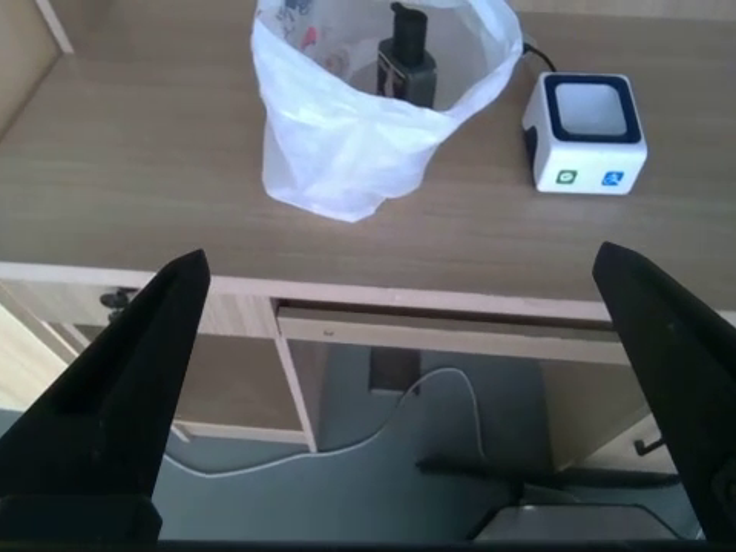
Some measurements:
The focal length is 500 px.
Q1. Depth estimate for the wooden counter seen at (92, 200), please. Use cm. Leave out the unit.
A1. 48.5

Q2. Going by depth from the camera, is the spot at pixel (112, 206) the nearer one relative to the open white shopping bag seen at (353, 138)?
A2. No.

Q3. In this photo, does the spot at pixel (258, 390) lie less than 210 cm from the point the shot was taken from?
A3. Yes.

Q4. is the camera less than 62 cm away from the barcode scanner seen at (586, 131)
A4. Yes.

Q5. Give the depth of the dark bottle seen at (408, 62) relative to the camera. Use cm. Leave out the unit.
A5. 46.3

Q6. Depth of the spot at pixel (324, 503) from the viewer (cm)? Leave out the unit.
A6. 97.4

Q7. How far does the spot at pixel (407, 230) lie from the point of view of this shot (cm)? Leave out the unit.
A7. 47.7

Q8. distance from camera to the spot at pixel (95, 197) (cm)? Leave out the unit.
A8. 48.6

